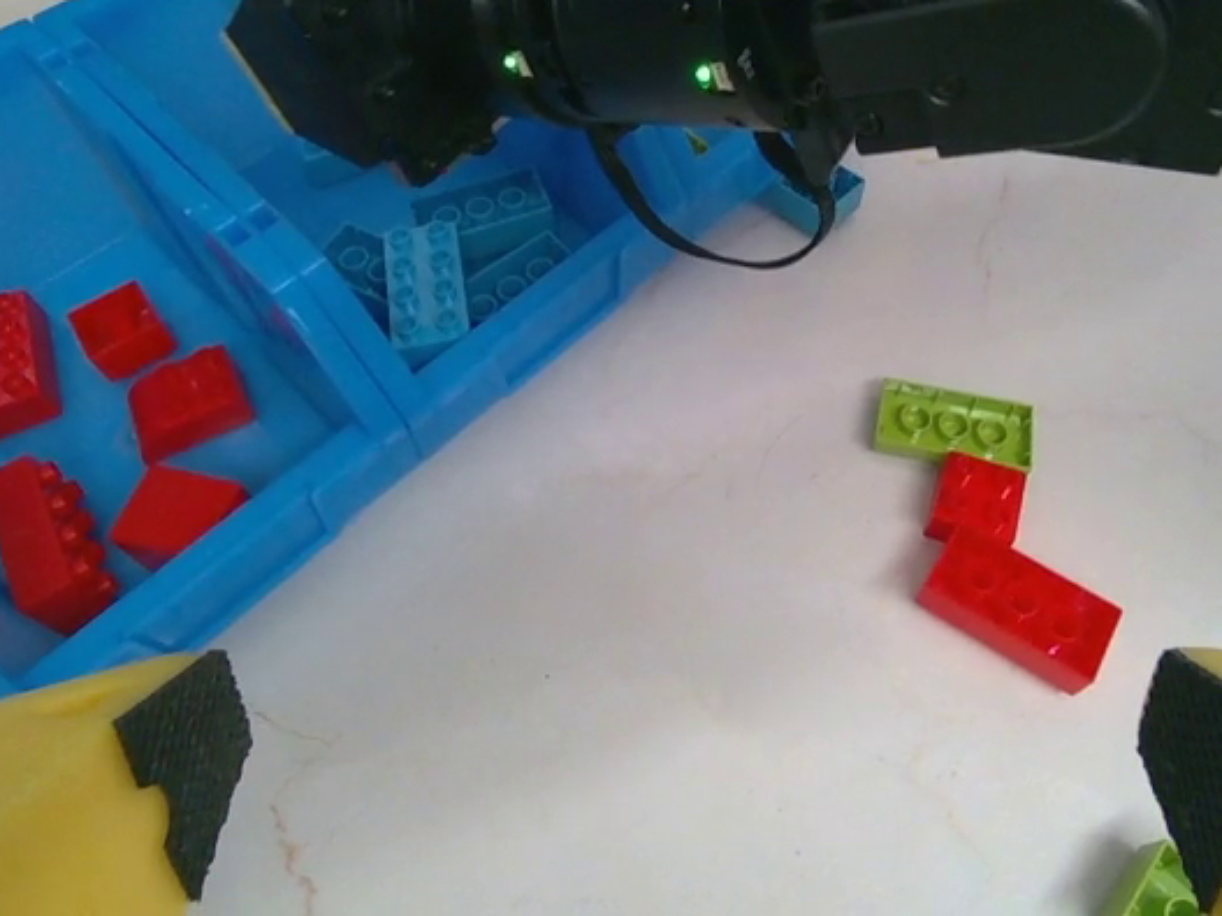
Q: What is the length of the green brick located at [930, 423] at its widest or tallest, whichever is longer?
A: roughly 6.2cm
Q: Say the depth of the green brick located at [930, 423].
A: roughly 38.3cm
